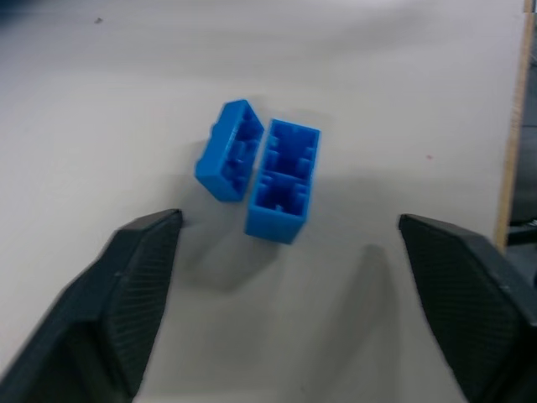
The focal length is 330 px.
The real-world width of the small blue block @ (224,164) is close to 17 millimeters.
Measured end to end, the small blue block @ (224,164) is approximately 34 millimeters.
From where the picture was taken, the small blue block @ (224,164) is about 101 millimeters away.
